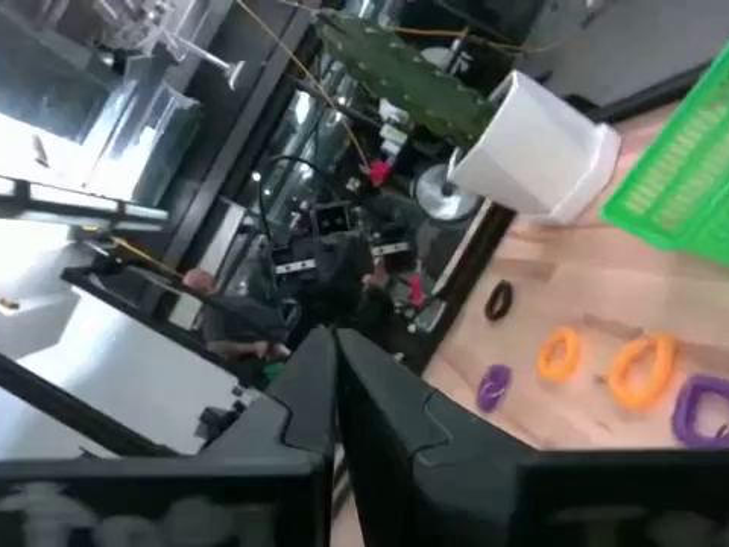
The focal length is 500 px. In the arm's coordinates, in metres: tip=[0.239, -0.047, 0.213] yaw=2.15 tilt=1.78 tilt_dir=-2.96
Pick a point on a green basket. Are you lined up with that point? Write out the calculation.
Green basket: at (711, 175)
Where the gripper would land, going straight down: right of the picture
Offset right in the picture ~ 0.240 m, ignoring height (the point only appears left of the landing spot because of the viewpoint)
Offset up in the picture ~ 0.246 m
Picture right, in the arm's axes = (cos(yaw), sin(yaw)) = (cos(2.15), sin(2.15)) = (-0.547, 0.837)
Picture up, in the arm's axes = (-sin(yaw), cos(yaw)) = (-0.837, -0.547)
Move = offset right * picture right + offset up * picture up = 0.240 * (-0.547, 0.837) + 0.246 * (-0.837, -0.547) = (-0.337, 0.066) m
Target = tip + move = (0.239, -0.047) + (-0.337, 0.066) = (-0.098, 0.019) m
Length of the move = sqrt((-0.337)**2 + 0.066**2) = 0.343 m
Lined up (within 0.02 m)? 0.343 >= 0.02, so no
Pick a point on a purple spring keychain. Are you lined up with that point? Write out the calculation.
Purple spring keychain: at (700, 385)
Where the gripper would land, going straight down: right of the picture
Offset right in the picture ~ 0.080 m, ignoring height (the point only appears left of the landing spot because of the viewpoint)
Offset up in the picture ~ 0.186 m
Picture right, in the arm's axes = (cos(yaw), sin(yaw)) = (cos(2.15), sin(2.15)) = (-0.547, 0.837)
Picture up, in the arm's axes = (-sin(yaw), cos(yaw)) = (-0.837, -0.547)
Move = offset right * picture right + offset up * picture up = 0.080 * (-0.547, 0.837) + 0.186 * (-0.837, -0.547) = (-0.199, -0.035) m
Target = tip + move = (0.239, -0.047) + (-0.199, -0.035) = (0.040, -0.082) m
Length of the move = sqrt((-0.199)**2 + (-0.035)**2) = 0.202 m
Lined up (within 0.02 m)? 0.202 >= 0.02, so no
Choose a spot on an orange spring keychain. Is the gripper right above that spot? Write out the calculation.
Orange spring keychain: at (637, 397)
Where the gripper would land, going straight down: right of the picture
Offset right in the picture ~ 0.064 m, ignoring height (the point only appears left of the landing spot because of the viewpoint)
Offset up in the picture ~ 0.231 m
Picture right, in the arm's axes = (cos(yaw), sin(yaw)) = (cos(2.15), sin(2.15)) = (-0.547, 0.837)
Picture up, in the arm's axes = (-sin(yaw), cos(yaw)) = (-0.837, -0.547)
Move = offset right * picture right + offset up * picture up = 0.064 * (-0.547, 0.837) + 0.231 * (-0.837, -0.547) = (-0.228, -0.073) m
Target = tip + move = (0.239, -0.047) + (-0.228, -0.073) = (0.011, -0.120) m
Length of the move = sqrt((-0.228)**2 + (-0.073)**2) = 0.239 m
Lined up (within 0.02 m)? 0.239 >= 0.02, so no
